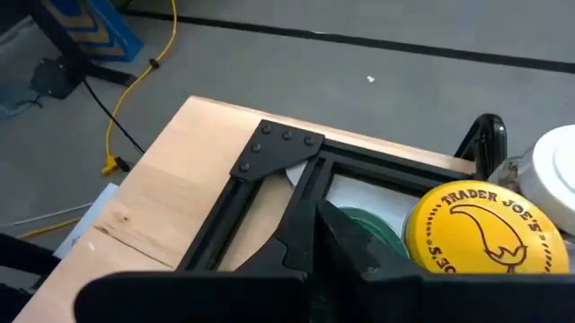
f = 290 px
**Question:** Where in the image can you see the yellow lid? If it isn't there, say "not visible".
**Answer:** 485,235

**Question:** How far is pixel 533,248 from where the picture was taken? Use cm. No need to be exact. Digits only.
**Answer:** 10

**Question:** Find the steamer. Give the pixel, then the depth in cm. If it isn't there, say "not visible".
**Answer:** not visible

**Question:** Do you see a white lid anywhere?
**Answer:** yes

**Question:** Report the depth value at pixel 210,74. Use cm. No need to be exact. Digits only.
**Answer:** 167

